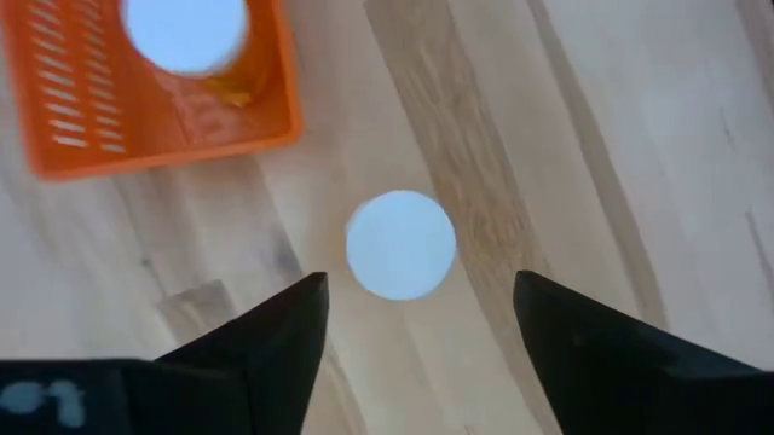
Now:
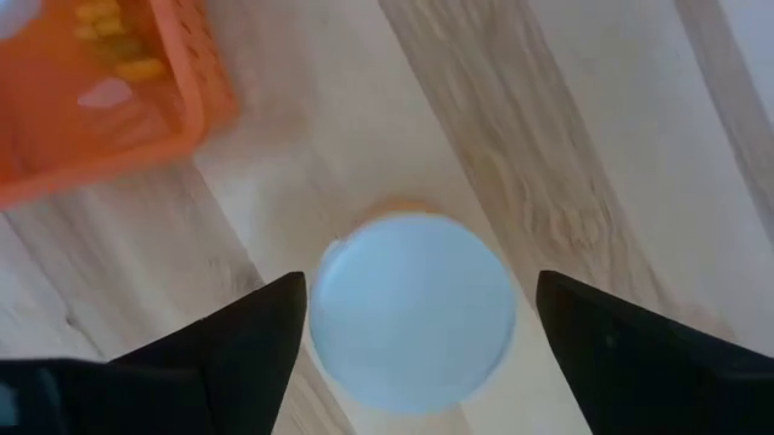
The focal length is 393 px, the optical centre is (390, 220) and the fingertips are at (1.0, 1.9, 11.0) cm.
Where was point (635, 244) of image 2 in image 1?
[537, 244]
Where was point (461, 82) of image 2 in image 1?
[436, 129]
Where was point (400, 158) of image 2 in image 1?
[394, 174]
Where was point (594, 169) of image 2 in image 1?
[514, 193]
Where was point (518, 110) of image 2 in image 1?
[469, 149]
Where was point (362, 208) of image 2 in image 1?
[366, 204]
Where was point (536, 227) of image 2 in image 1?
[477, 229]
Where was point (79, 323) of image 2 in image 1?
[151, 265]
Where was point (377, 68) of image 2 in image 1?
[385, 114]
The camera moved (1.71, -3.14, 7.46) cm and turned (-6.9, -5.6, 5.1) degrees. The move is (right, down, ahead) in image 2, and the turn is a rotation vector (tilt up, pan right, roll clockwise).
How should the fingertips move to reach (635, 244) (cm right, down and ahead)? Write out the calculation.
In image 1: (537, 244)
Lens distortion: small
With the camera's turn undone = (537, 244) rotated by (6.9, 5.6, -5.1) degrees = (582, 181)
Parallax in y = 181 - 244 = -63 px
Pixels from centre = 181 - 220 = -39 px
Depth = (focal length * move down - pixels from centre * move ahead) / parallax = (393 * (-3.14) - (-39) * 7.46) / (-63) = (-1234.02 - (-290.94)) / (-63) = -943.08 / (-63) = 15.0 cm
Right of the camera = (x - centre x) * depth / focal length = (635 - 390) * 15.0 / 393 = 9.4 cm
Down from the camera = (y - centre y) * depth / focal length = (244 - 220) * 15.0 / 393 = 0.9 cm
From the fingertips = (right, down, depth) - fingertips = (9.4, 0.9, 15.0) - (1.0, 1.9, 11.0) = (8.4, -1.0, 4.0) cm
If I closed now, would that point be between the fingertips? no
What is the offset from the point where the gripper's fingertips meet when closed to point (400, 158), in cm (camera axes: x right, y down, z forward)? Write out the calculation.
In image 1: (394, 174)
Lens distortion: small
With the camera's turn undone = (394, 174) rotated by (6.9, 5.6, -5.1) degrees = (427, 123)
Parallax in y = 123 - 158 = -35 px
Pixels from centre = 123 - 220 = -97 px
Depth = (focal length * move down - pixels from centre * move ahead) / parallax = (393 * (-3.14) - (-97) * 7.46) / (-35) = (-1234.02 - (-723.62)) / (-35) = -510.4 / (-35) = 14.6 cm
Right of the camera = (x - centre x) * depth / focal length = (400 - 390) * 14.6 / 393 = 0.4 cm
Down from the camera = (y - centre y) * depth / focal length = (158 - 220) * 14.6 / 393 = -2.3 cm
From the fingertips = (right, down, depth) - fingertips = (0.4, -2.3, 14.6) - (1.0, 1.9, 11.0) = (-0.6, -4.2, 3.6) cm
If I closed now, would that point be between the fingertips? no
